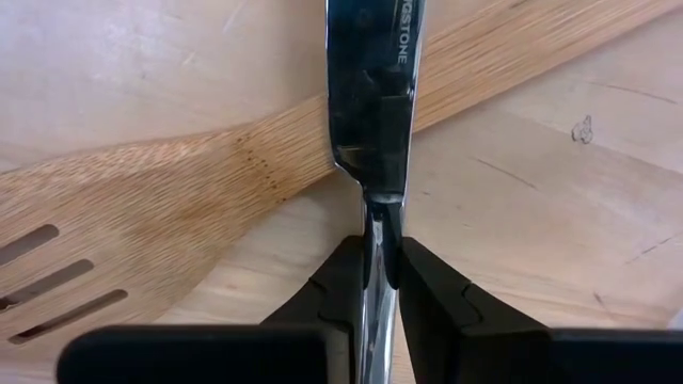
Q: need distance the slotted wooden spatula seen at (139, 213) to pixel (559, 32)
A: 10.9 centimetres
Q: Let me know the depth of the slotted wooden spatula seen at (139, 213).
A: 9.0 centimetres
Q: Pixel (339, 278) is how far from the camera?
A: 7.4 centimetres
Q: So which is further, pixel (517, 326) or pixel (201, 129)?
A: Pixel (201, 129)
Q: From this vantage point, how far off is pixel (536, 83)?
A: 7.7 centimetres
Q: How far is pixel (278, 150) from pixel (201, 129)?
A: 1.9 centimetres
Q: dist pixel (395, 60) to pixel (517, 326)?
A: 5.7 centimetres
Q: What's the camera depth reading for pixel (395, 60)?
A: 7.5 centimetres
